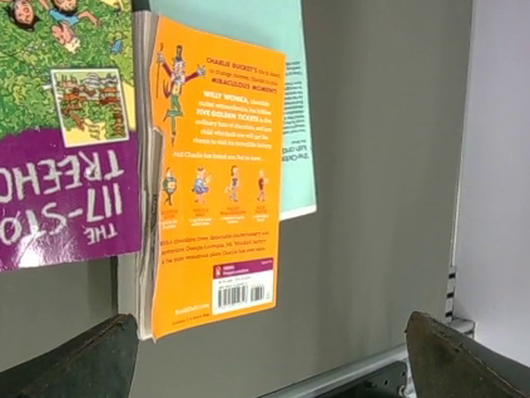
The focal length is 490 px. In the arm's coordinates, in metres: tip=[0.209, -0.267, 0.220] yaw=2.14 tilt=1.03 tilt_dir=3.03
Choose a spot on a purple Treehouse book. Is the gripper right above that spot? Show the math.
Purple Treehouse book: at (0, 161)
Going straight down, the gripper lands at: (27, 262)
Error right in the image ≈ -0.027 m
Error up in the image ≈ 0.056 m
Image right, in the arm's axes = (cos(yaw), sin(yaw)) = (cos(2.14), sin(2.14)) = (-0.539, 0.842)
Image up, in the arm's axes = (-sin(yaw), cos(yaw)) = (-0.842, -0.539)
Move = error right · image right + error up · image up = -0.027 · (-0.539, 0.842) + 0.056 · (-0.842, -0.539) = (-0.033, -0.053) m
Goal = tip + move = (0.209, -0.267) + (-0.033, -0.053) = (0.176, -0.320) m
Distance to move = √((-0.033)² + (-0.053)²) = 0.062 m
Lined up (within 0.02 m)? 0.062 ≥ 0.02, so no
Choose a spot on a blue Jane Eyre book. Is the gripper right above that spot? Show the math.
Blue Jane Eyre book: at (244, 1)
Going straight down, the gripper lands at: (27, 262)
Error right in the image ≈ 0.148 m
Error up in the image ≈ 0.176 m
Image right, in the arm's axes = (cos(yaw), sin(yaw)) = (cos(2.14), sin(2.14)) = (-0.539, 0.842)
Image up, in the arm's axes = (-sin(yaw), cos(yaw)) = (-0.842, -0.539)
Move = error right · image right + error up · image up = 0.148 · (-0.539, 0.842) + 0.176 · (-0.842, -0.539) = (-0.228, 0.030) m
Goal = tip + move = (0.209, -0.267) + (-0.228, 0.030) = (-0.019, -0.237) m
Distance to move = √((-0.228)² + 0.030²) = 0.230 m
Lined up (within 0.02 m)? 0.230 ≥ 0.02, so no
